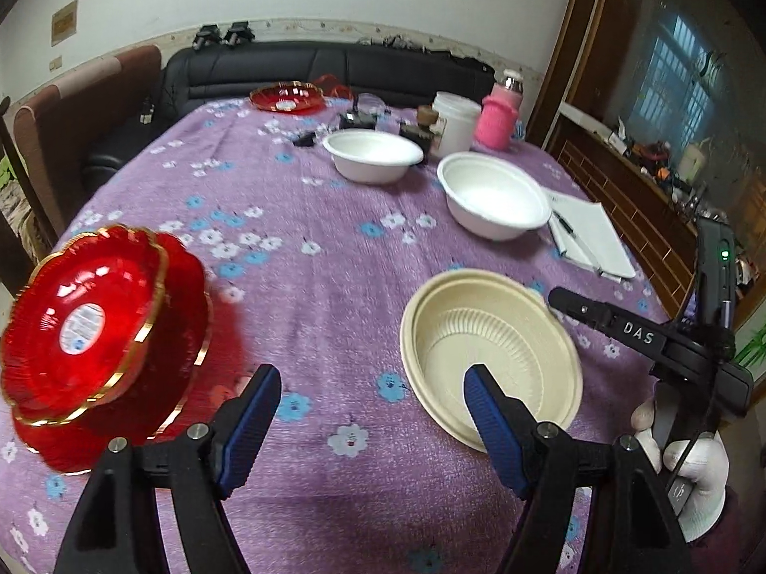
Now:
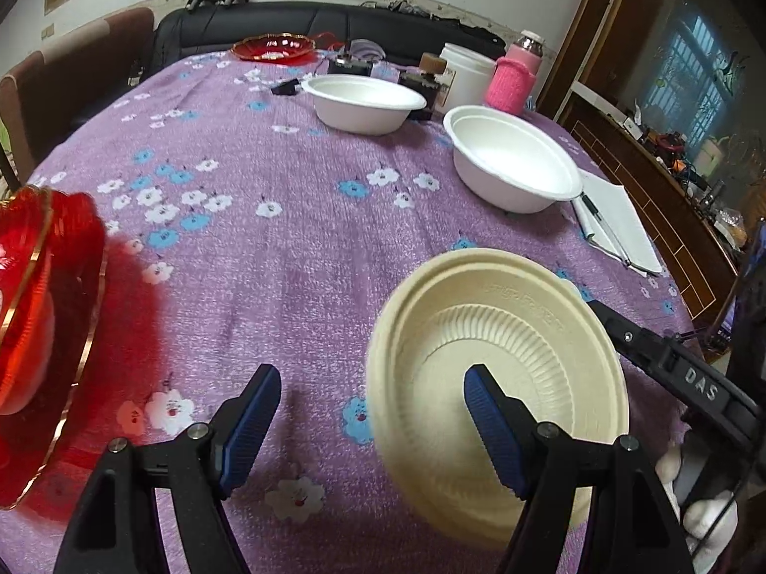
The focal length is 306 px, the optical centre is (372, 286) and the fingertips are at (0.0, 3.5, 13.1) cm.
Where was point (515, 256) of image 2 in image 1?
[494, 274]
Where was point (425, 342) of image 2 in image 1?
[429, 335]
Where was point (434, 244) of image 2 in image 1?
[433, 269]
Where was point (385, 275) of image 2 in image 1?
[400, 293]
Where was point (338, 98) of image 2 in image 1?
[352, 157]
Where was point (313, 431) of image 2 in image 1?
[359, 394]
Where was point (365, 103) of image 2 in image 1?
[374, 162]
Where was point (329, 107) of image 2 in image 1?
[346, 164]
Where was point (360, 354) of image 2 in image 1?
[386, 345]
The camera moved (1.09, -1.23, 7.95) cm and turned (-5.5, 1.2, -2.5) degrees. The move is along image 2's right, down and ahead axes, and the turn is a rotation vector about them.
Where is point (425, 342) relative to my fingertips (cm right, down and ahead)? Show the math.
Match in image 1: (429, 335)
Lens distortion: small
Without the rotation = (429, 335) rotated by (5.5, -1.2, 2.5) degrees = (420, 307)
Parallax in y = 307 - 342 = -35 px
Pixels from centre = 307 - 286 = 21 px
Depth = (focal length * move down - pixels from centre * move ahead) / parallax = (306 * (-1.23) - 21 * 7.95) / (-35) = (-376.38 - 166.95) / (-35) = -543.33 / (-35) = 15.5 cm
Right of the camera = (x - centre x) * depth / focal length = (425 - 372) * 15.5 / 306 = 2.7 cm
Down from the camera = (y - centre y) * depth / focal length = (342 - 286) * 15.5 / 306 = 2.8 cm
From the fingertips = (right, down, depth) - fingertips = (2.7, 2.8, 15.5) - (0.0, 3.5, 13.1) = (2.7, -0.7, 2.4) cm
Between the fingers? no
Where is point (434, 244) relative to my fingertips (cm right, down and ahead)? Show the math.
Match in image 1: (433, 269)
Lens distortion: small
Without the rotation = (433, 269) rotated by (5.5, -1.2, 2.5) degrees = (428, 242)
Parallax in x = 428 - 434 = -6 px, too small to triangulate
Depth ≈ 21.9 cm
Right of the camera = (x - centre x) * depth / focal length = (434 - 372) * 21.9 / 306 = 4.4 cm
Down from the camera = (y - centre y) * depth / focal length = (244 - 286) * 21.9 / 306 = -3.0 cm
From the fingertips = (right, down, depth) - fingertips = (4.4, -3.0, 21.9) - (0.0, 3.5, 13.1) = (4.4, -6.5, 8.8) cm
Between the fingers? no
